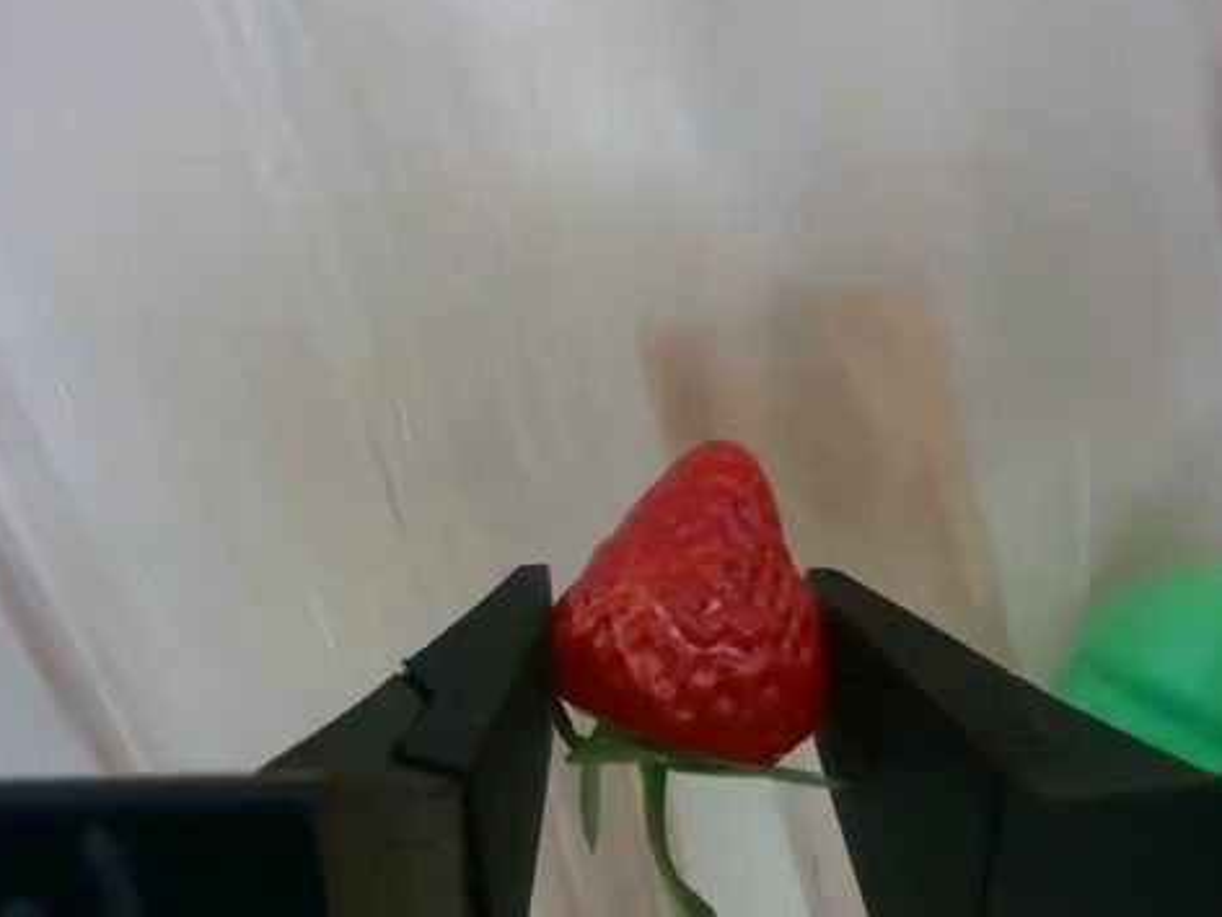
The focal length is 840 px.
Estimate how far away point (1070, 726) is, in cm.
6.5
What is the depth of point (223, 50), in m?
0.120
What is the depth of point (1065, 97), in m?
0.126
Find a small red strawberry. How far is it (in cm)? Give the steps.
Pixel: (687, 622)
Edges: (611, 537), (819, 715)
Size in the image = √((819 - 611)² + (715 - 537)²) = 274 px
Actual size ≈ 3.0 cm
Depth = focal length · actual size / size in the image = 840 · 3.0 / 274 = 9.2 cm
